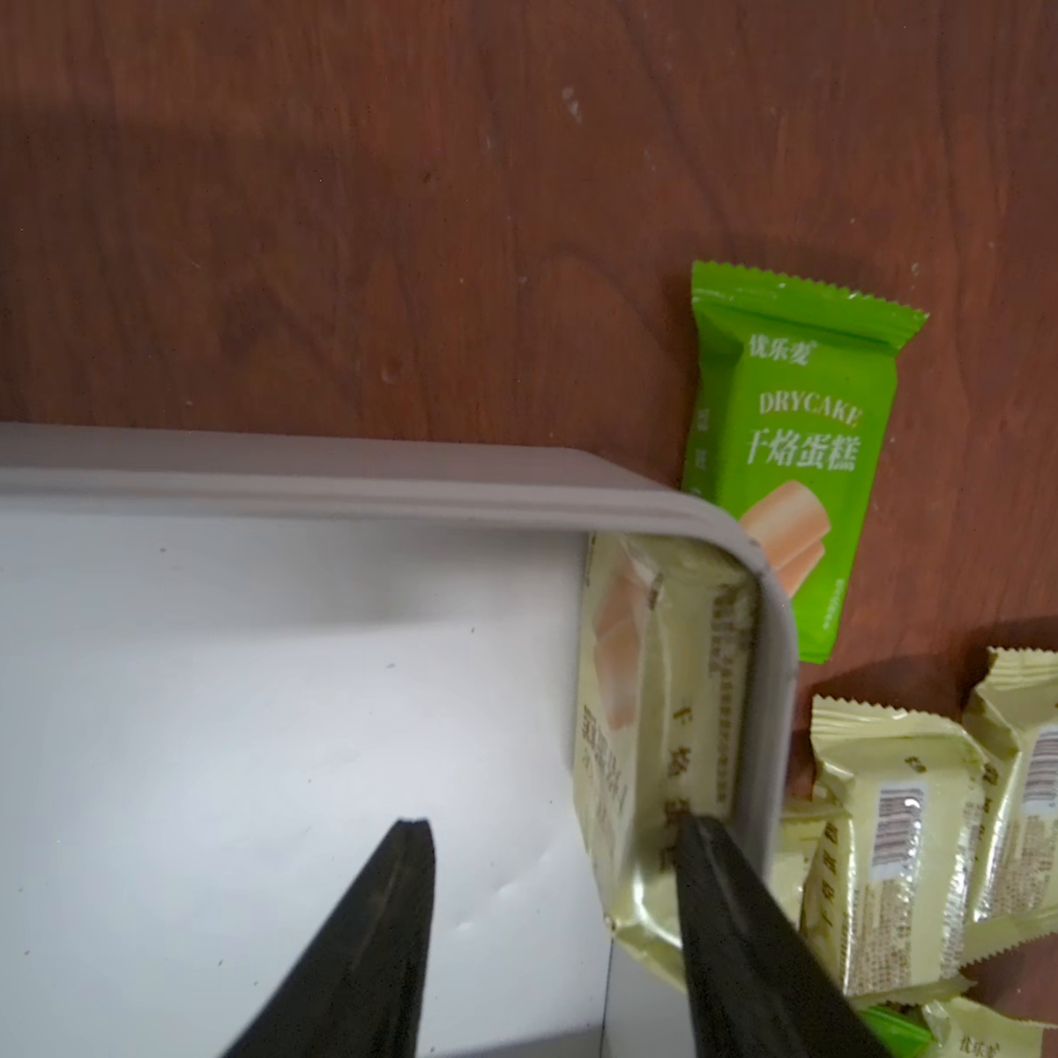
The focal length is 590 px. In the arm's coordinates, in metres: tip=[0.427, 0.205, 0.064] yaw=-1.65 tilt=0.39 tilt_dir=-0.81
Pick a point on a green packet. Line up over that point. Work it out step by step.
Green packet: pixel (802, 343)
Going straight down, the gripper lands at: (515, 710)
Gap right in the image: about 0.061 m
Gap up in the image: about 0.081 m
Image right, in the arm's axes = (cos(yaw), sin(yaw)) = (cos(-1.65), sin(-1.65)) = (-0.079, -0.997)
Image up, in the arm's axes = (-sin(yaw), cos(yaw)) = (0.997, -0.079)
Move = gap right * image right + gap up * image up = 0.061 * (-0.079, -0.997) + 0.081 * (0.997, -0.079) = (0.076, -0.067) m
New position = tip + move = (0.427, 0.205) + (0.076, -0.067) = (0.503, 0.138) m
Distance to move = sqrt(0.076^2 + (-0.067)^2) = 0.101 m
Lined up before the move (within 0.02 m)? 0.101 >= 0.02, so no
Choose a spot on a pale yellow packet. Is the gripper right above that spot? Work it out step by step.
Pale yellow packet: pixel (1043, 703)
Going straight down, the gripper lands at: (515, 710)
Gap right in the image: about 0.153 m
Gap up in the image: about -0.010 m
Image right, in the arm's axes = (cos(yaw), sin(yaw)) = (cos(-1.65), sin(-1.65)) = (-0.079, -0.997)
Image up, in the arm's axes = (-sin(yaw), cos(yaw)) = (0.997, -0.079)
Move = gap right * image right + gap up * image up = 0.153 * (-0.079, -0.997) + (-0.010) * (0.997, -0.079) = (-0.022, -0.152) m
New position = tip + move = (0.427, 0.205) + (-0.022, -0.152) = (0.405, 0.053) m
Distance to move = sqrt((-0.022)^2 + (-0.152)^2) = 0.154 m
Lined up (within 0.02 m)? 0.154 >= 0.02, so no
